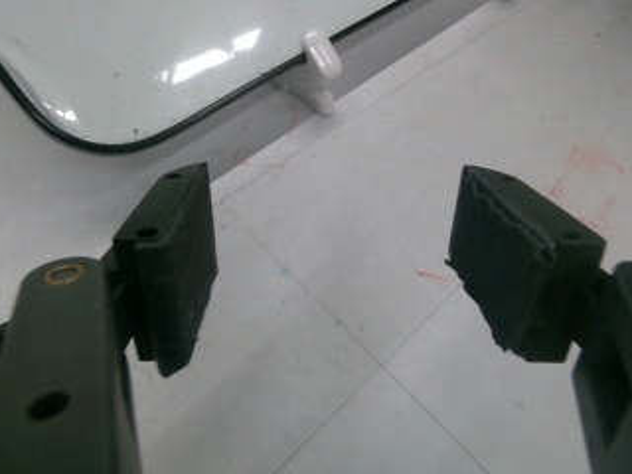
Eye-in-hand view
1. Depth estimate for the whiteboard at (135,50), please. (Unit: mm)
157 mm
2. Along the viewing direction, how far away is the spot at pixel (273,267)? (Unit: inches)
6.6 in
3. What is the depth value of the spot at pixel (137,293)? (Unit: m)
0.081 m
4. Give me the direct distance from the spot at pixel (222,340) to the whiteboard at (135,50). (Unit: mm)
111 mm
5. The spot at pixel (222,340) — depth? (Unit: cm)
15.2 cm
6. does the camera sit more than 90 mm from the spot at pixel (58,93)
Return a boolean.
true
